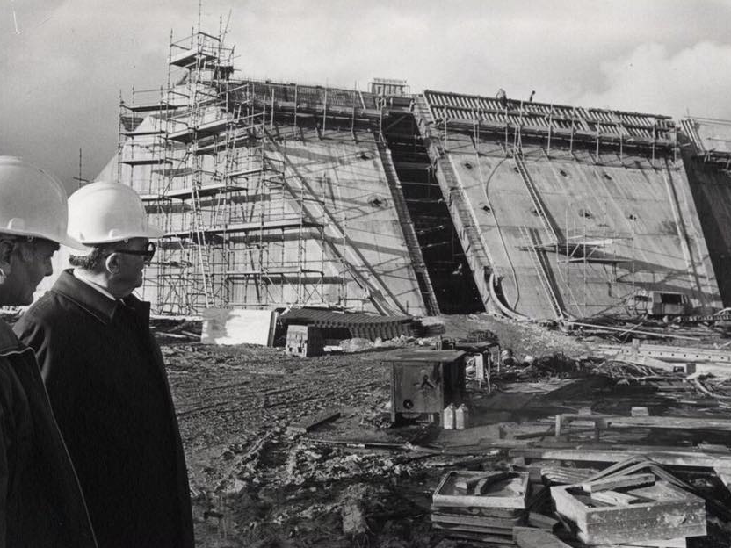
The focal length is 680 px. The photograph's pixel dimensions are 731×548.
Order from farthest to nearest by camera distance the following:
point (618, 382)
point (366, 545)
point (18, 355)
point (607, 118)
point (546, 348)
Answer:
point (607, 118), point (546, 348), point (618, 382), point (366, 545), point (18, 355)

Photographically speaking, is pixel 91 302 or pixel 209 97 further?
pixel 209 97

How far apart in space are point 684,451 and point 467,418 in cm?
293

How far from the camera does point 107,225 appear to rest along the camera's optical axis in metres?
3.64

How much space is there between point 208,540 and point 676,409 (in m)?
7.72

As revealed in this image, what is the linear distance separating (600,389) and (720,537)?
7648mm

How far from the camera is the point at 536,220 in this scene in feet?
89.6

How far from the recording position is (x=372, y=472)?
675 cm

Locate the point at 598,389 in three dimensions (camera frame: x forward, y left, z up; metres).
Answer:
(12.31, -4.21, -2.08)

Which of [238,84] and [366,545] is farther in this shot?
[238,84]

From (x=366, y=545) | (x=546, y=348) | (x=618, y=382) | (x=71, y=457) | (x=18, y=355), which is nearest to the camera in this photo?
(x=18, y=355)

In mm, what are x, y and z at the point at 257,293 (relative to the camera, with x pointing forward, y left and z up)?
(25220, 3997, -732)

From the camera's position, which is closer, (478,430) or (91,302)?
(91,302)

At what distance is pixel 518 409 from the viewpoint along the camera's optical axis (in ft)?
32.0

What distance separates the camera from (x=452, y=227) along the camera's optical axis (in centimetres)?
2984

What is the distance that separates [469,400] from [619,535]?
562 centimetres

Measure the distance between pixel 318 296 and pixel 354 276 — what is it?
1.49 m

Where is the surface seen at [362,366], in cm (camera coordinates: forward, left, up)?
(1517, 7, -207)

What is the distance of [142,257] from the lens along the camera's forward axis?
3723mm

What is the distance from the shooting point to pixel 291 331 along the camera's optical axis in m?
18.2

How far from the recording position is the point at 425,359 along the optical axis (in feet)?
28.3

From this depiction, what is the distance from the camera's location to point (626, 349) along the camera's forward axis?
15.5 m

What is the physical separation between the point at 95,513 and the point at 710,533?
13.9 ft
